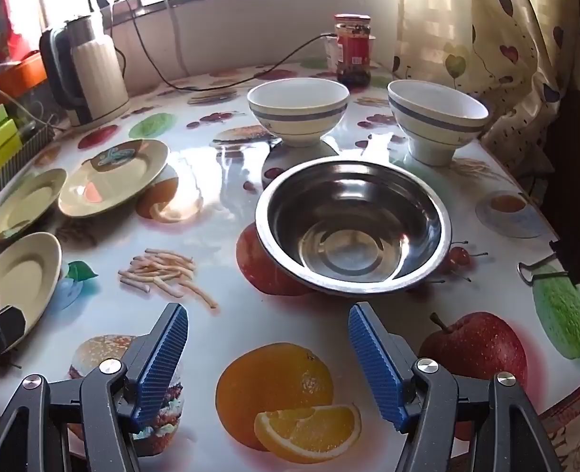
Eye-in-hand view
The spot at (231, 236) is at a depth of 23 centimetres.
The distance from the camera to the spot at (193, 462) is 11 centimetres.
The spot at (193, 462) and the spot at (197, 429) sit about 2 centimetres from each other.
Comparing the spot at (179, 425) with the spot at (137, 302), the nearer to the camera is the spot at (179, 425).
The distance between the lens and the spot at (476, 337) is 15 centimetres.
The spot at (76, 134) lies at roughly 45 centimetres from the camera.
